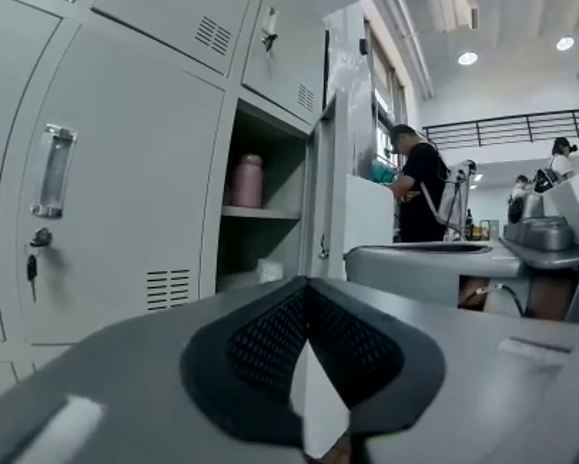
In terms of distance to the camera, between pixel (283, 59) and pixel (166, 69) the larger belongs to pixel (283, 59).
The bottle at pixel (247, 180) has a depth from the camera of 20 inches.
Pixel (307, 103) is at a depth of 20 inches.
